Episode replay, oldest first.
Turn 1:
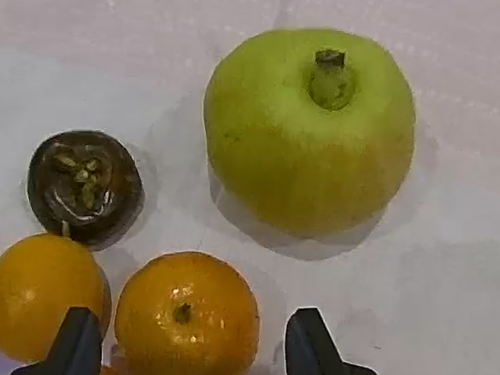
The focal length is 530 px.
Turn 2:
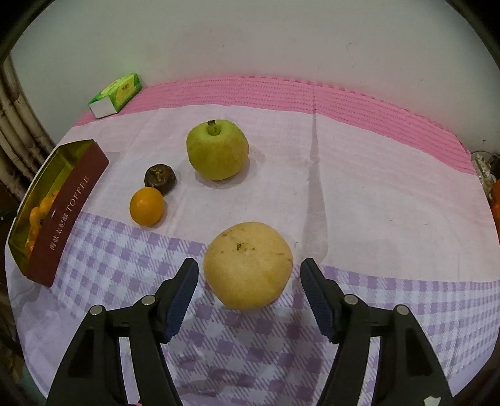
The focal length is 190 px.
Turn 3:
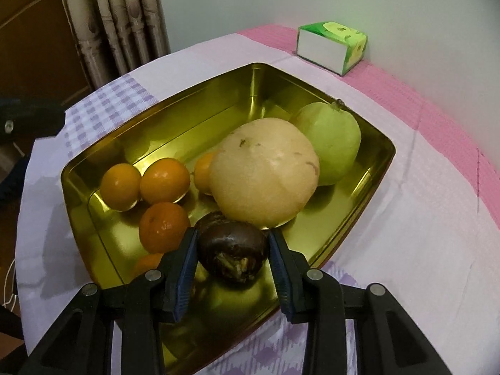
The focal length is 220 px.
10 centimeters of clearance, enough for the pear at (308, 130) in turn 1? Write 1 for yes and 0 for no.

1

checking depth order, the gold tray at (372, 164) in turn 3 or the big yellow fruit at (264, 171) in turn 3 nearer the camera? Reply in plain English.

I'd say the big yellow fruit.

